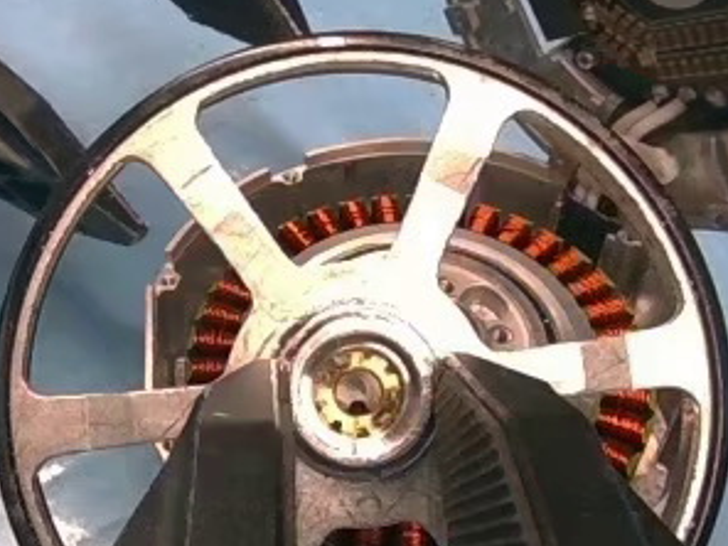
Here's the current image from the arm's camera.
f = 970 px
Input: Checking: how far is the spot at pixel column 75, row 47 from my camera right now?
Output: 0.269 metres
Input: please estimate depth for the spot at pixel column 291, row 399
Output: 0.096 metres
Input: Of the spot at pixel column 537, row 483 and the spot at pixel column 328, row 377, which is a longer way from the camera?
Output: the spot at pixel column 328, row 377
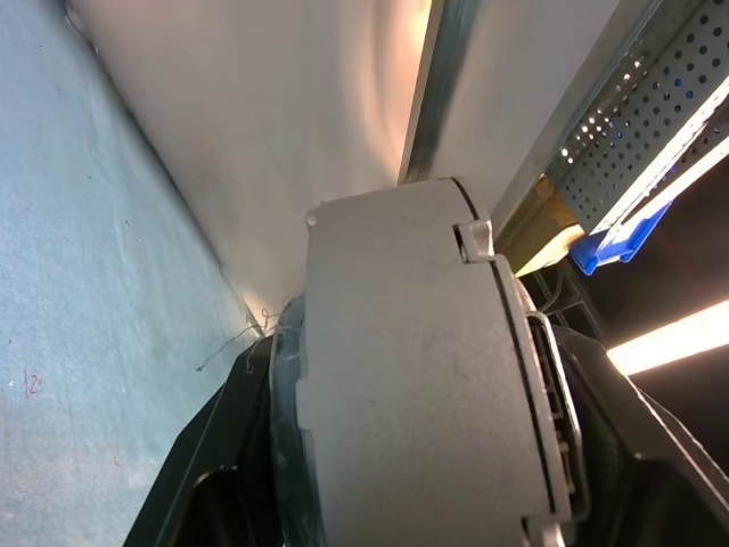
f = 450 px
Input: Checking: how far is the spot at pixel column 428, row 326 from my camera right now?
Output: 0.068 metres
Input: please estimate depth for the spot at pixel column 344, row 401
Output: 0.064 metres
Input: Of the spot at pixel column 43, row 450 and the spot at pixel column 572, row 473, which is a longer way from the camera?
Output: the spot at pixel column 43, row 450
